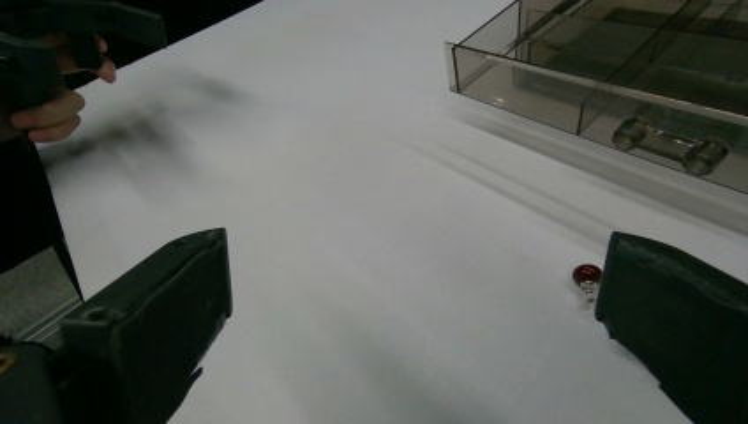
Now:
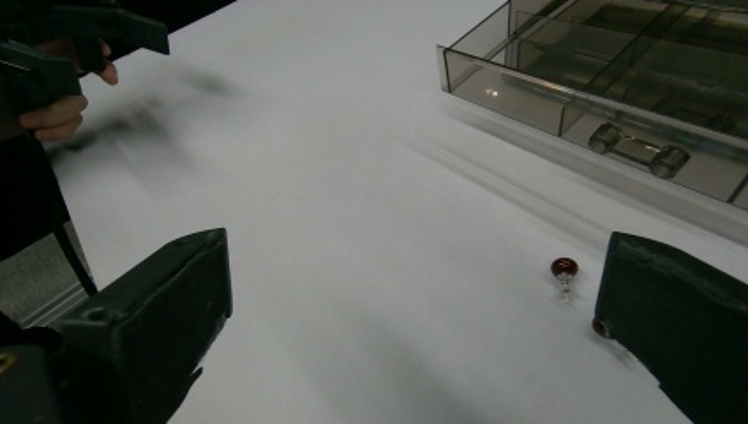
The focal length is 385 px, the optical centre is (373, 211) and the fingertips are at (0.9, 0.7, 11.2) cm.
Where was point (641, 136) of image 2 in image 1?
[671, 131]
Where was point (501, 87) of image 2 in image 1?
[511, 90]
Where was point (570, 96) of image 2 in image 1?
[591, 88]
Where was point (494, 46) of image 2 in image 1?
[505, 46]
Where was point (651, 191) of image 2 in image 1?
[680, 195]
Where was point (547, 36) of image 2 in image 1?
[561, 34]
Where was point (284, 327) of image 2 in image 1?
[280, 337]
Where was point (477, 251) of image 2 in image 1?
[489, 258]
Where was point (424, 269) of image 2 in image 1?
[429, 277]
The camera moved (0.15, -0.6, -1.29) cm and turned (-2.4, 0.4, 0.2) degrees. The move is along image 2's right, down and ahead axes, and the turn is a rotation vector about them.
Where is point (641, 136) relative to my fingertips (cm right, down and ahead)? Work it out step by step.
In image 1: (671, 131)
Lens distortion: small
Without the rotation = (671, 131) rotated by (2.4, -0.4, -0.2) degrees = (669, 113)
Parallax in x = 669 - 641 = 28 px
Pixels from centre = 669 - 373 = 296 px
Depth = (focal length × move right - pixels from centre × move ahead) / parallax = (385 × 0.15 - 296 × (-1.29)) / 28 = (57.75 - (-381.84)) / 28 = 439.59 / 28 = 15.7 cm
Right of the camera = (x - centre x) × depth / focal length = (641 - 373) × 15.7 / 385 = 10.9 cm
Down from the camera = (y - centre y) × depth / focal length = (136 - 211) × 15.7 / 385 = -3.1 cm
From the fingertips = (right, down, depth) - fingertips = (10.9, -3.1, 15.7) - (0.9, 0.7, 11.2) = (10.0, -3.8, 4.5) cm
Would closing now pinch that exact spot? no
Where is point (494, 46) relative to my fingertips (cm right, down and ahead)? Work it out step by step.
In image 1: (505, 46)
Lens distortion: small
Without the rotation = (505, 46) rotated by (2.4, -0.4, -0.2) degrees = (504, 27)
Parallax in y = 27 - 46 = -19 px
Pixels from centre = 27 - 211 = -184 px
Depth = (focal length × move down - pixels from centre × move ahead) / parallax = (385 × (-0.6) - (-184) × (-1.29)) / (-19) = (-231 - 237.36) / (-19) = -468.36 / (-19) = 24.7 cm
Right of the camera = (x - centre x) × depth / focal length = (494 - 373) × 24.7 / 385 = 7.8 cm
Down from the camera = (y - centre y) × depth / focal length = (46 - 211) × 24.7 / 385 = -10.6 cm
From the fingertips = (right, down, depth) - fingertips = (7.8, -10.6, 24.7) - (0.9, 0.7, 11.2) = (6.9, -11.3, 13.5) cm
Would closing now pinch that exact spot? no
